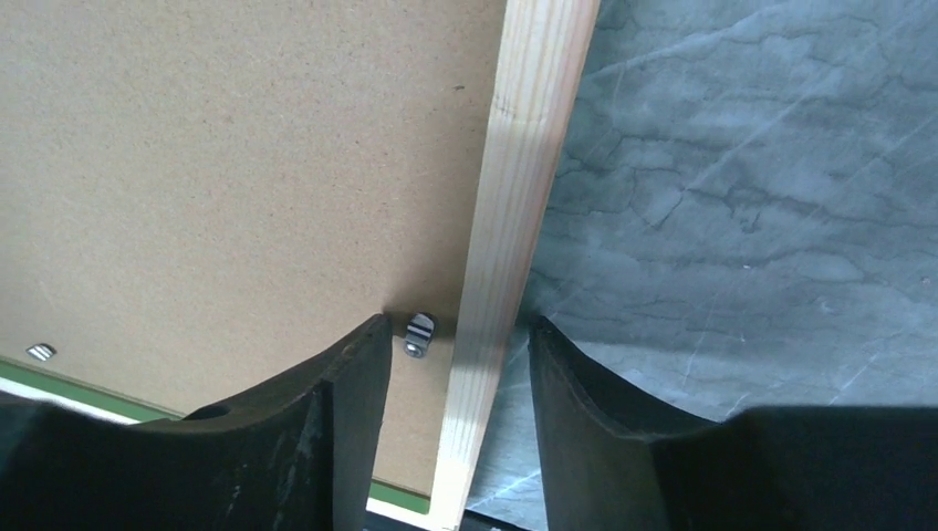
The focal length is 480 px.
1. From where this photo was taken, how far away is the brown backing board at (246, 137)?
0.126 m
2. Sideways distance, fingertips to the small metal clip at (421, 325)?
left 0.012 m
3. Check: the brown backing board at (246, 137) lies to the left of the end effector?
yes
4. how far forward must the claw go to be level with the green strip at (37, 378)
0.028 m
5. In image terms, is the green strip at (37, 378) left of the end effector?
yes
